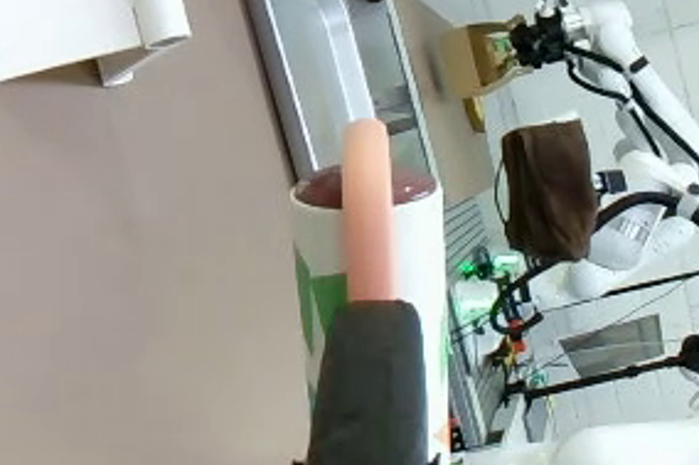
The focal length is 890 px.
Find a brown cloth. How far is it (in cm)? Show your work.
Position in the image: (550, 220)
Opposite edges: (548, 124), (553, 262)
Apparent span = √((553 - 548)² + (262 - 124)²) = 138 px
Real span ≈ 16.0 cm
Depth = focal length × real span / apparent span = 890 × 16.0 / 138 = 103.2 cm
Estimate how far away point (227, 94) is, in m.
0.745
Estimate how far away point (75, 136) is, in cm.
50.6
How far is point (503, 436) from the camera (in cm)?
259.0
